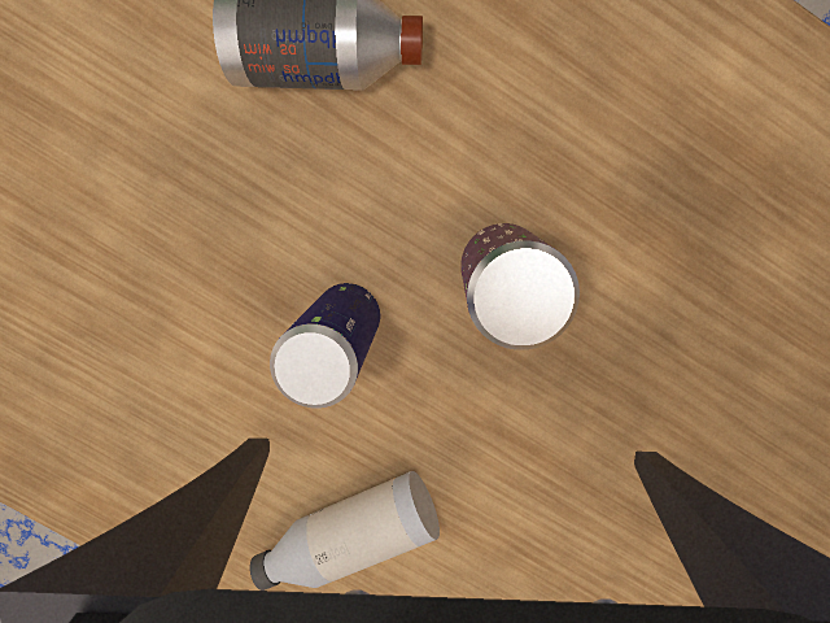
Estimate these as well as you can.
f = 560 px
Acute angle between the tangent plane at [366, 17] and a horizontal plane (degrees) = 39
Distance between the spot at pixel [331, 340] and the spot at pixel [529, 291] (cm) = 12
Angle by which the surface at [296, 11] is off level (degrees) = 17
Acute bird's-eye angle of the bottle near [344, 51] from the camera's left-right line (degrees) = 2
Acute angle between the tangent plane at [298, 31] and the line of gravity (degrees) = 84
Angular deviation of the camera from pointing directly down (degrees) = 14
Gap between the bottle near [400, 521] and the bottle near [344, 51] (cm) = 30
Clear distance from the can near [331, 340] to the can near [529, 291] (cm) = 7
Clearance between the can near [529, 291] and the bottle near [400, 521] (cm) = 15
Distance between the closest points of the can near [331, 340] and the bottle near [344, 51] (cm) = 14
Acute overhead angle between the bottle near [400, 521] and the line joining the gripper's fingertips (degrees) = 28
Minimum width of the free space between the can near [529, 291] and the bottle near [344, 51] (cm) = 12
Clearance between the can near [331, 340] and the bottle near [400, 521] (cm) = 11
